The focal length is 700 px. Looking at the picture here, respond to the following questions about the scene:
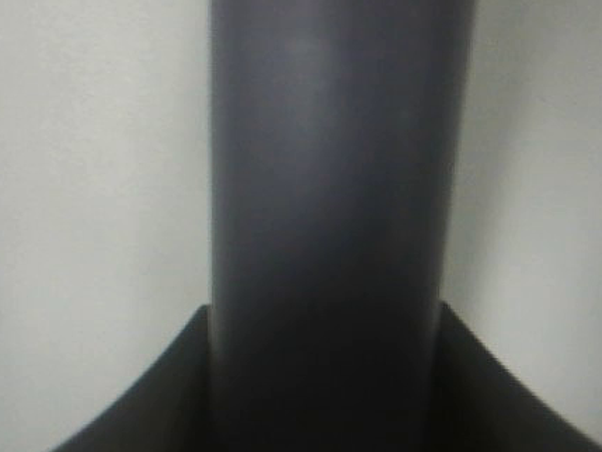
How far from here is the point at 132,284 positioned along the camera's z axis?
214mm

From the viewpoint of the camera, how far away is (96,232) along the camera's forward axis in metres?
0.21

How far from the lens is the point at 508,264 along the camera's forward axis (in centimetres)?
20.9

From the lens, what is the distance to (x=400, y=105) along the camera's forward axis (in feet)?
0.28

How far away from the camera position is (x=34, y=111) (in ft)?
0.63

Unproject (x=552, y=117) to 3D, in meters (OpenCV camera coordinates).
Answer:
(0.069, -0.030, 0.189)

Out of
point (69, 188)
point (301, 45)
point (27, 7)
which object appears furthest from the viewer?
point (69, 188)

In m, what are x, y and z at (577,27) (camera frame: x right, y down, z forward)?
(0.072, -0.052, 0.179)

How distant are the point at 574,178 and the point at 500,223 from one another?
0.079 ft

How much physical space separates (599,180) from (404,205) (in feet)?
0.42

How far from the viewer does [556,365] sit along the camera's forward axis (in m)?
0.22

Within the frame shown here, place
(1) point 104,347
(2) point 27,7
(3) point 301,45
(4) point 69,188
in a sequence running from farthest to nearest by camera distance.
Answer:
1. (1) point 104,347
2. (4) point 69,188
3. (2) point 27,7
4. (3) point 301,45

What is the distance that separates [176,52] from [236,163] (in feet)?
0.34

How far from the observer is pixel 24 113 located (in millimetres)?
191

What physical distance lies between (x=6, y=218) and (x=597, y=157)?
168mm

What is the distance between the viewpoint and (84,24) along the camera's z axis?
0.18 meters

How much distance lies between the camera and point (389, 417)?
0.315ft

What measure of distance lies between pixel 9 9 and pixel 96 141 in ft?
0.13

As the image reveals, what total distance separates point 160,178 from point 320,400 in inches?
4.70

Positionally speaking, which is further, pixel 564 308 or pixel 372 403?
pixel 564 308

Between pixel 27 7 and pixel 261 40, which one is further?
pixel 27 7

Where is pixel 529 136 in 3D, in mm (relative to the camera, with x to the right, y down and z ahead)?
(63, -25, 192)
